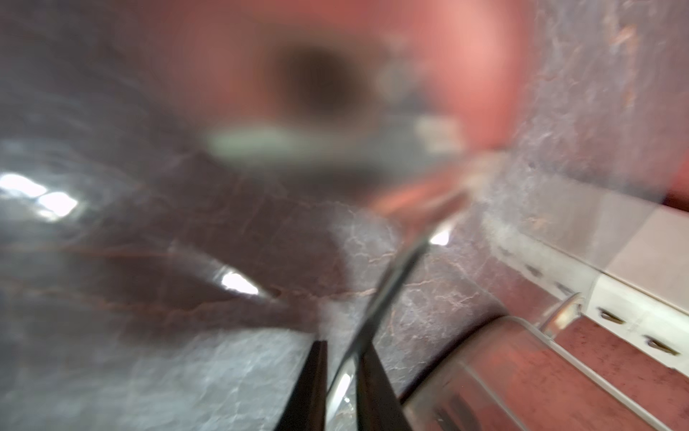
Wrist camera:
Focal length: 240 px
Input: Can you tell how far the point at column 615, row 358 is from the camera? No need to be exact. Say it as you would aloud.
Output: Sixty-three centimetres.
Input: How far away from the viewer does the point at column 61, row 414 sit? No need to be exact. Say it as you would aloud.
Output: Seven centimetres.
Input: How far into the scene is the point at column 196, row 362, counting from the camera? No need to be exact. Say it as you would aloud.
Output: Eight centimetres.
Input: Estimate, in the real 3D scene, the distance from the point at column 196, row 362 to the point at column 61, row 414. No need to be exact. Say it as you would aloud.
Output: Three centimetres.
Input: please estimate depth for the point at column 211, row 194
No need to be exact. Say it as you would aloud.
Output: Six centimetres.
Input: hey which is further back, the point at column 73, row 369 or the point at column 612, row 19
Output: The point at column 612, row 19.
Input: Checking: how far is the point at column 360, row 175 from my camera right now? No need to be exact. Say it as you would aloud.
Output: Eight centimetres.
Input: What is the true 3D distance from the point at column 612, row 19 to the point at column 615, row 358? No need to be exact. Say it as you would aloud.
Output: Ninety centimetres.
